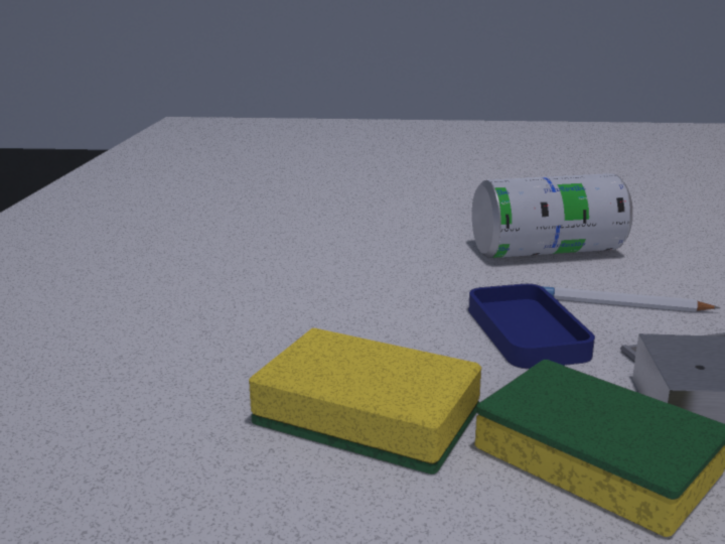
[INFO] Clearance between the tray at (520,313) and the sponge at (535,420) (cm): 4
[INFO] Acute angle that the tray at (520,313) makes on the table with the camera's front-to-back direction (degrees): 11
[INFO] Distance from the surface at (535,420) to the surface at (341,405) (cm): 10
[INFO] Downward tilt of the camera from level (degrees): 22
